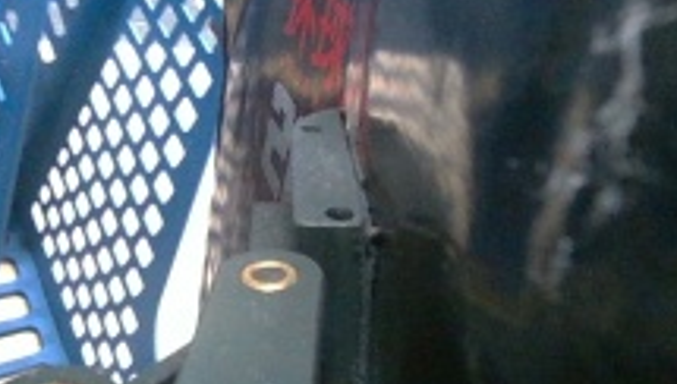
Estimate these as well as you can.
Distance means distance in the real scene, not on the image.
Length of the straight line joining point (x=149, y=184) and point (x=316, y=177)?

0.239 m

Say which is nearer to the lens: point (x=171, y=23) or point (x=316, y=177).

point (x=316, y=177)

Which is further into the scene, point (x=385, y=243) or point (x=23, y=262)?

point (x=23, y=262)

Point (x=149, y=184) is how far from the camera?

0.317 m

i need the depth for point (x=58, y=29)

0.322 m

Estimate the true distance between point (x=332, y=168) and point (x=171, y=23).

0.221 m

